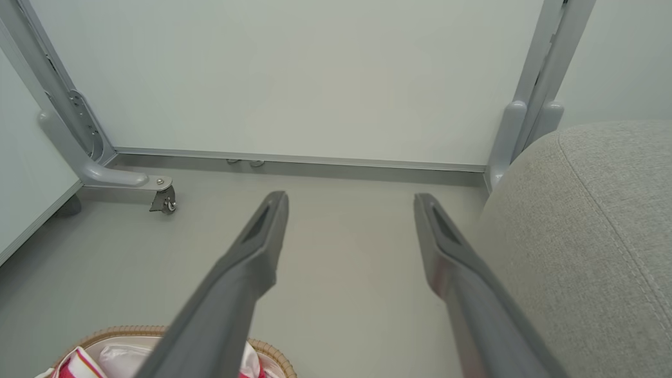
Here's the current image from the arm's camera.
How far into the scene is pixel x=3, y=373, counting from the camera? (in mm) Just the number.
498
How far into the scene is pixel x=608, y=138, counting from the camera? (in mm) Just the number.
314
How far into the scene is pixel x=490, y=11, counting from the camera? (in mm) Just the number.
500
